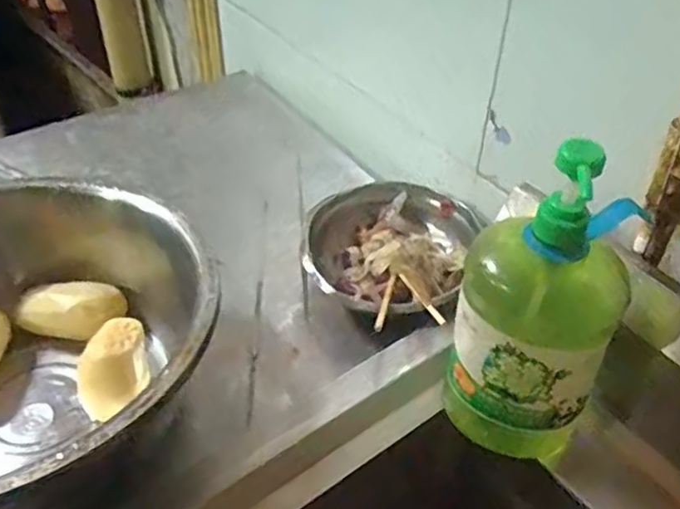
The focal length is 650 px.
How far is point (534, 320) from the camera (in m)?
0.444
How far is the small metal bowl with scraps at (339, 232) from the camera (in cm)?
71.6
